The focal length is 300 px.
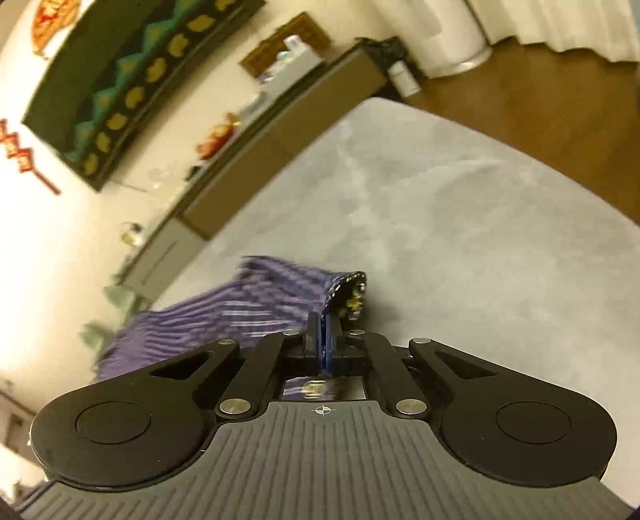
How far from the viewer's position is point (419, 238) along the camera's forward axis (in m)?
0.206

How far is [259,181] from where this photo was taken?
125.1 cm

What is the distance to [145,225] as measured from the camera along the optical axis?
157.3cm

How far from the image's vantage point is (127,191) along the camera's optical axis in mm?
1421

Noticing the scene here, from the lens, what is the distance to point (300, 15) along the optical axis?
1062 mm

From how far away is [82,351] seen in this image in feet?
6.768

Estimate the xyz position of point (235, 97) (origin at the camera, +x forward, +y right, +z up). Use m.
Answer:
(1.288, -0.465, 0.870)

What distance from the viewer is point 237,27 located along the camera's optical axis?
0.993m

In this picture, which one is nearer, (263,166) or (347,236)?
(347,236)

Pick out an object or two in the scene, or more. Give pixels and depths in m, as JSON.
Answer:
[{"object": "cuff", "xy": [348, 292], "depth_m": 0.178}]

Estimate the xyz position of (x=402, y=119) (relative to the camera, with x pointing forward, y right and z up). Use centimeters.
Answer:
(31.9, 9.1, 17.9)

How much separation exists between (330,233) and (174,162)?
150.7 centimetres

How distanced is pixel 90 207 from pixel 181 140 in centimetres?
75.3

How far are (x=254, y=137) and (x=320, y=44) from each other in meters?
0.623

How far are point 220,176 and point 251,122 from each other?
10.69 inches

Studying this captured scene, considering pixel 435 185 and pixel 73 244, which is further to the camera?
pixel 73 244

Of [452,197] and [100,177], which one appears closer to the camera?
[452,197]

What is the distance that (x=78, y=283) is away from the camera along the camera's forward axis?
5.462 feet
